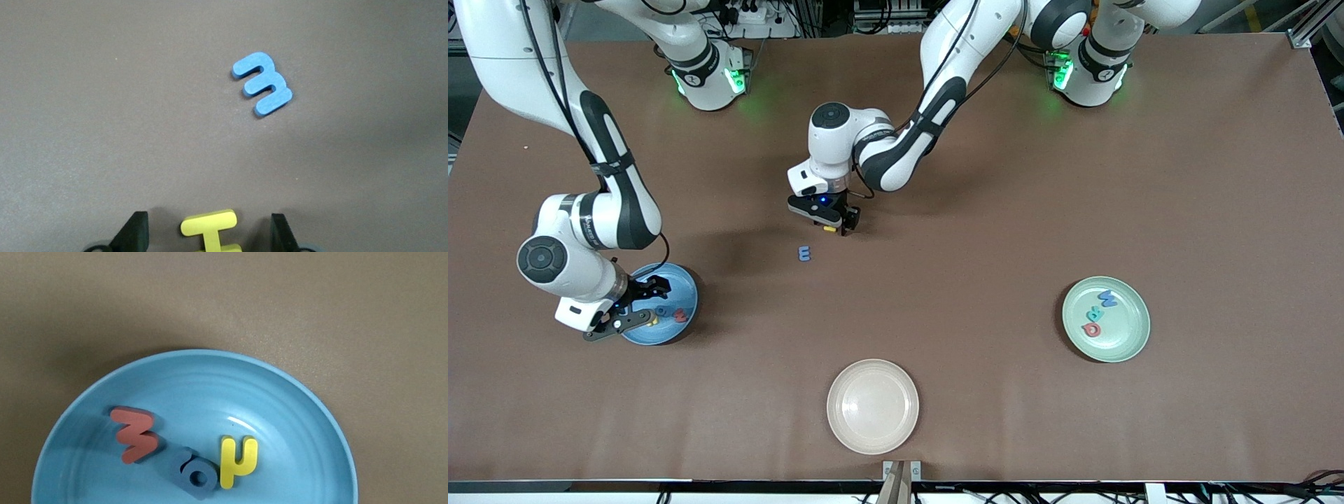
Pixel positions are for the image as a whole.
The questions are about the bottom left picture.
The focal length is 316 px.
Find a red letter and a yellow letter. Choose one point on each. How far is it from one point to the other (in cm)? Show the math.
Red letter: at (134, 432), depth ≈ 19.1 cm
Yellow letter: at (236, 460), depth ≈ 20.4 cm
Offset across the image ≈ 6.5 cm
Depth offset = 20.4 − 19.1 = 1.3 cm
Total distance = √(offset across the image² + depth offset²) = √(6.5² + 1.3²) = 6.6 cm
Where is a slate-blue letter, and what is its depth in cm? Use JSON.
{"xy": [190, 472], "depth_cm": 19.8}
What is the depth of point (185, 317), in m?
0.19
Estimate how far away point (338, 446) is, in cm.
19.3
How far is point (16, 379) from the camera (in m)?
0.19
